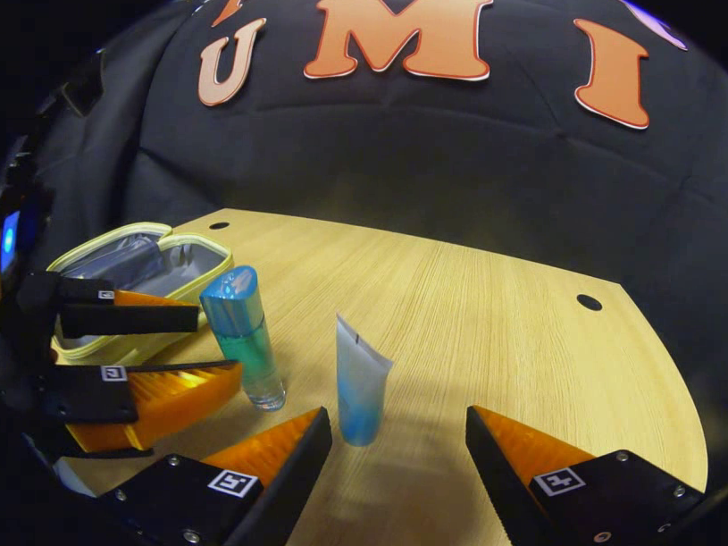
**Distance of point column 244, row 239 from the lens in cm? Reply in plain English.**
Point column 244, row 239 appears at a camera distance of 56.5cm.

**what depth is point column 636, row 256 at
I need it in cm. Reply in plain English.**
Looking through the camera, point column 636, row 256 is about 38.6cm away.

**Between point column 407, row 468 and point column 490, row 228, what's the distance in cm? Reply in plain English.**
The distance of point column 407, row 468 from point column 490, row 228 is about 48.7cm.

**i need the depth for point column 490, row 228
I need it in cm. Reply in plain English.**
Point column 490, row 228 has a depth from the camera of 51.4cm.

